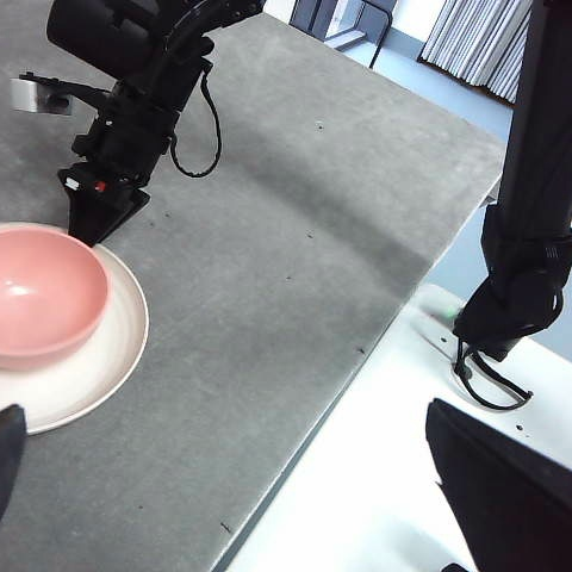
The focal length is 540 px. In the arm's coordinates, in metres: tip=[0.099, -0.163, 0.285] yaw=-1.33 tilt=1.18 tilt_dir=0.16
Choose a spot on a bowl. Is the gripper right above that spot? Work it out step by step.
Bowl: at (24, 297)
Going straight down, the gripper lands: below the image
Offset right in the image ~ -0.130 m
Offset up in the image ~ 0.265 m
Image right, in the arm's axes = (cos(yaw), sin(yaw)) = (cos(-1.33), sin(-1.33)) = (0.238, -0.971)
Image up, in the arm's axes = (-sin(yaw), cos(yaw)) = (0.971, 0.238)
Move = offset right * image right + offset up * image up = -0.130 * (0.238, -0.971) + 0.265 * (0.971, 0.238) = (0.226, 0.189) m
Goal = tip + move = (0.099, -0.163) + (0.226, 0.189) = (0.325, 0.026) m
Length of the move = sqrt(0.226**2 + 0.189**2) = 0.295 m
Lined up (within 0.02 m)? 0.295 >= 0.02, so no
